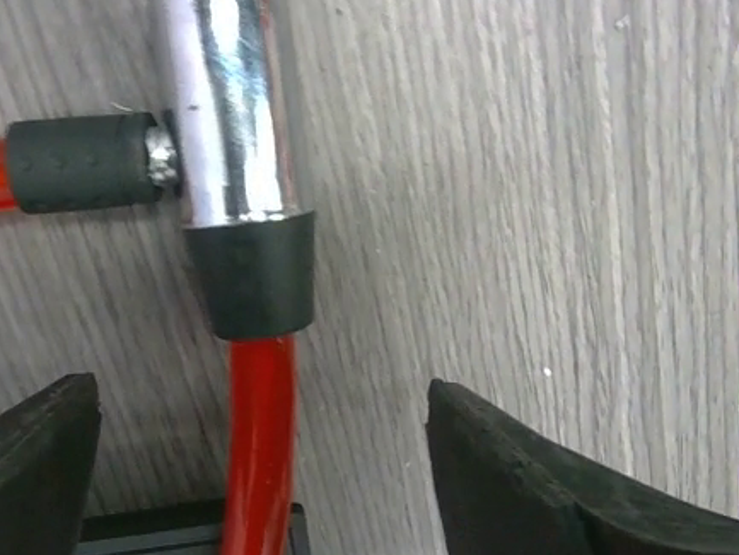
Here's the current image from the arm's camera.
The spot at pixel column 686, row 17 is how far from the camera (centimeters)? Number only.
15.6
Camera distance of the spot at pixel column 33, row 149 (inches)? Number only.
4.9
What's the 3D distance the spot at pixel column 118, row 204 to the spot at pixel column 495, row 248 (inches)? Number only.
3.2
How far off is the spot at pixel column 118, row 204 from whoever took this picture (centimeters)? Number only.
13.2
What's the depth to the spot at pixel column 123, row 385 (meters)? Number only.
0.160
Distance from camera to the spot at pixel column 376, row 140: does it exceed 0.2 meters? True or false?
false
